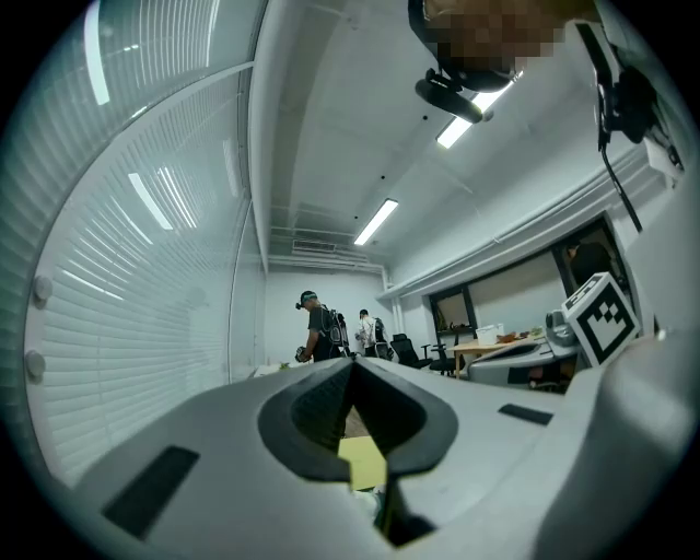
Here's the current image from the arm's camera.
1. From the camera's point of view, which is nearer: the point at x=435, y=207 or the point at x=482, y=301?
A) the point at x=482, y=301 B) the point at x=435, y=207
A) the point at x=482, y=301
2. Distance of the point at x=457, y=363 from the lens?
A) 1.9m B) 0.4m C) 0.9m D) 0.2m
A) 1.9m
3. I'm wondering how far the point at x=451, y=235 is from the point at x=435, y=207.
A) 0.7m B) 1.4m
A) 0.7m
